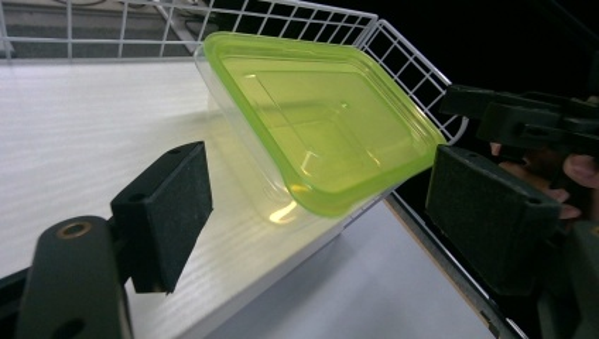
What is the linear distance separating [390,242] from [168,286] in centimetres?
47.4

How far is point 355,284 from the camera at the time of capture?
0.420 metres

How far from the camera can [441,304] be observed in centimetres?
47.9

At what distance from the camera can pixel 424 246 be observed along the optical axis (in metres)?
0.547

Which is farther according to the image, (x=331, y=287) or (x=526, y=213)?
(x=331, y=287)

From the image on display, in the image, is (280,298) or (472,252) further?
(280,298)

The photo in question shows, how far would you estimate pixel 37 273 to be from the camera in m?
0.056

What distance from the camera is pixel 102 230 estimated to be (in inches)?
2.66

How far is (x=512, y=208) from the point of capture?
0.076 metres

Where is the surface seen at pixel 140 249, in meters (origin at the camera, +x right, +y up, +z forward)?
(-0.039, -0.019, 0.074)

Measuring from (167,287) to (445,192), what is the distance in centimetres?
8.8

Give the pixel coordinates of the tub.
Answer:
[321,127]

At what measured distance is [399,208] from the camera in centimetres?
56.9

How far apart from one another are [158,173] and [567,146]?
25.0cm

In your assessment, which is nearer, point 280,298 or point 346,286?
point 280,298

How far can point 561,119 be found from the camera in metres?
0.205

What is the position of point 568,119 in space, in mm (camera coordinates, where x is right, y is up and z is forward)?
(179, 34, 202)
